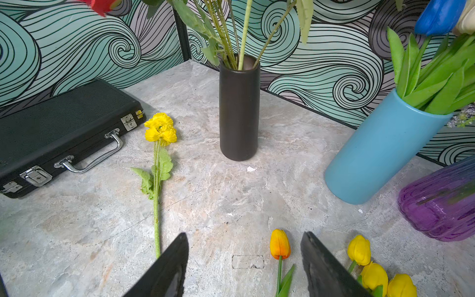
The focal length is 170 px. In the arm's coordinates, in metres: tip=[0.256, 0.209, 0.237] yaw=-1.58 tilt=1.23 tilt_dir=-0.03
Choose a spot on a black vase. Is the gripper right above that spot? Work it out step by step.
Black vase: pixel (239, 115)
Going straight down, the gripper lands at: (233, 291)
Offset right in the image ≈ -0.003 m
Offset up in the image ≈ 0.246 m
Image right, in the arm's axes = (cos(yaw), sin(yaw)) = (cos(-1.58), sin(-1.58)) = (-0.009, -1.000)
Image up, in the arm's axes = (-sin(yaw), cos(yaw)) = (1.000, -0.009)
Move = offset right × image right + offset up × image up = -0.003 × (-0.009, -1.000) + 0.246 × (1.000, -0.009) = (0.246, 0.001) m
Goal = tip + move = (0.256, 0.209) + (0.246, 0.001) = (0.502, 0.210) m
Distance to move = √(0.246² + 0.001²) = 0.246 m
Lined up (within 0.02 m)? 0.246 ≥ 0.02, so no
